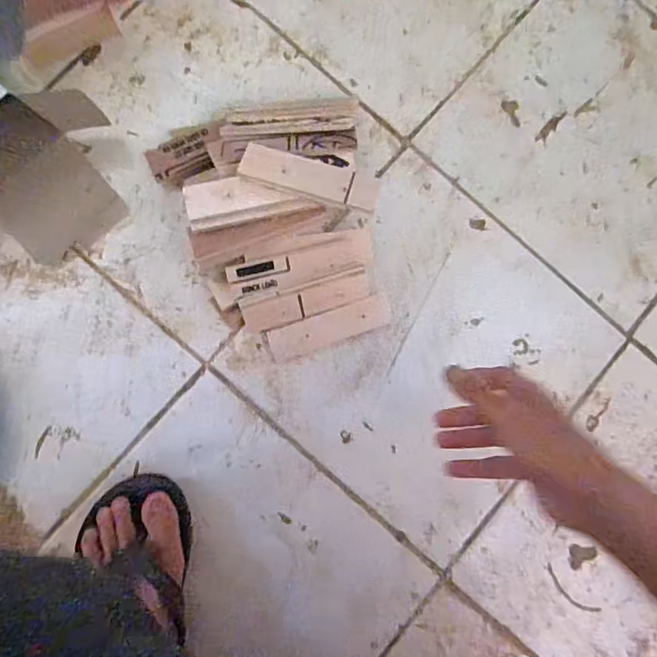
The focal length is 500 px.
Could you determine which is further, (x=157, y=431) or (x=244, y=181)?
(x=157, y=431)

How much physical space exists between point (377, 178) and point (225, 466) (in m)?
0.321

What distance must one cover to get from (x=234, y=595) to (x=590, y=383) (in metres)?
0.399

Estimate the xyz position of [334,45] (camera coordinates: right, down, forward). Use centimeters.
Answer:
(0.6, -29.5, 52.3)

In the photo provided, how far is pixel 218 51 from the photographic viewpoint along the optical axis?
20.26 inches

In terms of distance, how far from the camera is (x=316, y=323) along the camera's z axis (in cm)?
48.2

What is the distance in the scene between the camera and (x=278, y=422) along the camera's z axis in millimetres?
480

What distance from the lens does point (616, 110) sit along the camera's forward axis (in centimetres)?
53.6

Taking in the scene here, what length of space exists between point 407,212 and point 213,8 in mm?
292

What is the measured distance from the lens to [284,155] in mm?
433

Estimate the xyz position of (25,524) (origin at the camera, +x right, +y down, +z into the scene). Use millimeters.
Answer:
(-272, 177, 451)

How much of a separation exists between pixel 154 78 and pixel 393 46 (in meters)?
0.249

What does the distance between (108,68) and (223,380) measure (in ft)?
1.092

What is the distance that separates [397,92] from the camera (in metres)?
0.522

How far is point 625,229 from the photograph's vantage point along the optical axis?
525 mm

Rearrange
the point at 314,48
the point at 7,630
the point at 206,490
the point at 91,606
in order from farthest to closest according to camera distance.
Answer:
the point at 314,48 → the point at 206,490 → the point at 91,606 → the point at 7,630

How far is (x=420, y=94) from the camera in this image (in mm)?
524

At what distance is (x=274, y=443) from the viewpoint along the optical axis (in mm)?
478

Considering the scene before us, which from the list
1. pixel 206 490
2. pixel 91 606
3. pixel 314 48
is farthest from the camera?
pixel 314 48

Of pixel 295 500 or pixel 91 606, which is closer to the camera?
pixel 91 606

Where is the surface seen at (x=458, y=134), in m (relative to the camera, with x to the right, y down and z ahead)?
(0.136, -0.202, 0.524)

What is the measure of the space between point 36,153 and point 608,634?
72.0 cm
